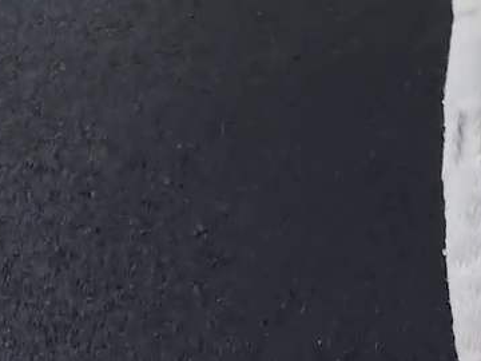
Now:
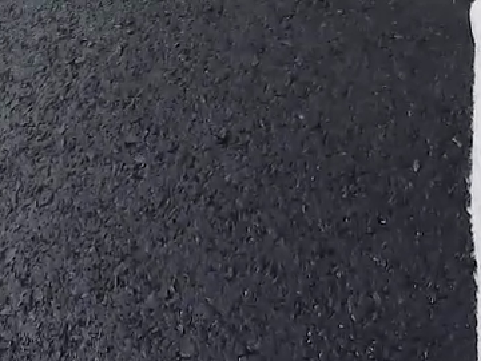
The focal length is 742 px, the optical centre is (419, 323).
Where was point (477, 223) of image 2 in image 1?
[447, 108]
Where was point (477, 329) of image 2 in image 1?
[444, 160]
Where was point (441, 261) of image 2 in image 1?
[425, 125]
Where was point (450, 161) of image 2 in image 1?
[434, 76]
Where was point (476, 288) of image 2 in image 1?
[445, 140]
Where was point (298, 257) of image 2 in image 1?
[342, 118]
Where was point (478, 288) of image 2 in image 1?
[446, 140]
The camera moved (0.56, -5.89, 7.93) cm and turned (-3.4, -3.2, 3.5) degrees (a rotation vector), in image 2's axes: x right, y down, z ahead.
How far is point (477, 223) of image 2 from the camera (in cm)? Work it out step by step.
In image 1: (447, 108)
Lens distortion: too large to triangulate
Estimated depth ≈ 12.4 cm
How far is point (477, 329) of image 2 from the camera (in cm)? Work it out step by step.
In image 1: (444, 160)
Lens distortion: small
Corrected for the turn = (444, 160) rotated by (3.4, 3.2, -3.5) degrees = (475, 110)
Parallax in y = 110 - 329 = -219 px
Pixels from centre = 110 - 323 = -213 px
Depth = (focal length * move down - pixels from centre * move ahead) / parallax = (742 * (-5.89) - (-213) * 7.93) / (-219) = (-4370.38 - (-1689.09)) / (-219) = -2681.29 / (-219) = 12.2 cm
